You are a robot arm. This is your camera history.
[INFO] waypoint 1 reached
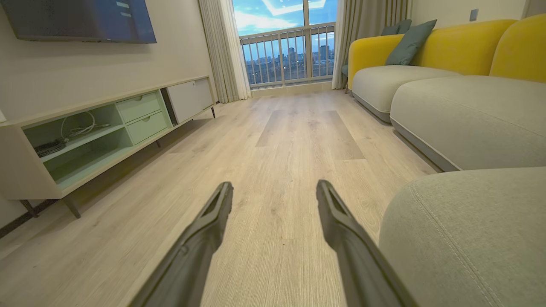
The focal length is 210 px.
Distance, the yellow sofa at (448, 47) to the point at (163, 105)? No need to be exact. 2.4 metres.
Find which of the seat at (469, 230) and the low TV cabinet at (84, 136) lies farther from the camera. The low TV cabinet.
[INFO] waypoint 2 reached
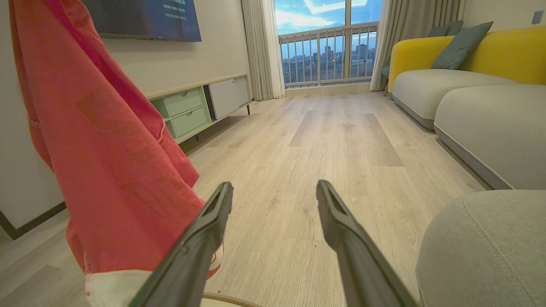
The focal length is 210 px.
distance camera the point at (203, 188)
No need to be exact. 1.2 metres.
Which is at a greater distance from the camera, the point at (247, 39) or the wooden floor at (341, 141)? The point at (247, 39).
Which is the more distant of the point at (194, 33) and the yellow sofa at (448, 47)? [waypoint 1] The point at (194, 33).
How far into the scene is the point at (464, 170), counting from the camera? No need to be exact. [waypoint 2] 1.1 metres.
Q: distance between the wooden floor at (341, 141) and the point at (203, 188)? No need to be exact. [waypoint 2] 1.1 metres.
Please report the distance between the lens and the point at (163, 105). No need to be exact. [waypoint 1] 1.7 metres.
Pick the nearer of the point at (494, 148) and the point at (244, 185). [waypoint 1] The point at (494, 148).
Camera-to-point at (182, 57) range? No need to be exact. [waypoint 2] 2.0 metres.
